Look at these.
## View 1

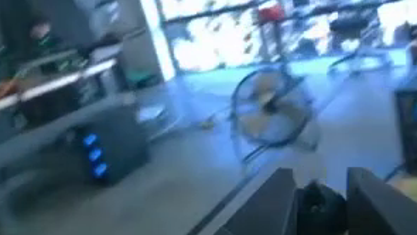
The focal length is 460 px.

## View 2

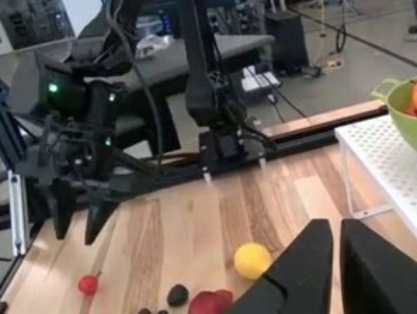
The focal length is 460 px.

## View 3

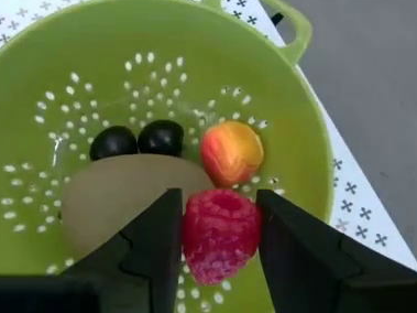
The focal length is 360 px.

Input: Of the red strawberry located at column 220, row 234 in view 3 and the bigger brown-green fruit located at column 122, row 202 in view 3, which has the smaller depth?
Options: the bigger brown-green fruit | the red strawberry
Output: the red strawberry
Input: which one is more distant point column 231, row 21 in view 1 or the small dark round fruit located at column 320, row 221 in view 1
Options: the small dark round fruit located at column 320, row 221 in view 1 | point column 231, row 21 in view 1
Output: point column 231, row 21 in view 1
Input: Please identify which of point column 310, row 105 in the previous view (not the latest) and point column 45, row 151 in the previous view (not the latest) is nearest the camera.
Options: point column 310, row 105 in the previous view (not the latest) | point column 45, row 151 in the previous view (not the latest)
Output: point column 45, row 151 in the previous view (not the latest)
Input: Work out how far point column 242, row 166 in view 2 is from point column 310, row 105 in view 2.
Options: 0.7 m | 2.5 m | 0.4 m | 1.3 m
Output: 2.5 m
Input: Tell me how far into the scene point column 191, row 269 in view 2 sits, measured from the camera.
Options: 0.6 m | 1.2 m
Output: 0.6 m
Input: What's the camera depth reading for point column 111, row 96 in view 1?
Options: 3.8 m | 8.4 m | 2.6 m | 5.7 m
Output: 3.8 m
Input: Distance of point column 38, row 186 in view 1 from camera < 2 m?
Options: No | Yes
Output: No
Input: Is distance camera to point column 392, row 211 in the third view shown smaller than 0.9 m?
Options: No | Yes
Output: No
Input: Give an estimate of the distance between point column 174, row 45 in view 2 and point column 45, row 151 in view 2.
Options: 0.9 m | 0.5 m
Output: 0.9 m
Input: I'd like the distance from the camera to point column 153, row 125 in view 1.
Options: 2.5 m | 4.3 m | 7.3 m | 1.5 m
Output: 4.3 m
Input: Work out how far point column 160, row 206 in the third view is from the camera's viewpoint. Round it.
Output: 0.1 m
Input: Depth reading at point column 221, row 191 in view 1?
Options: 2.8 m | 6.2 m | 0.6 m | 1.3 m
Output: 2.8 m
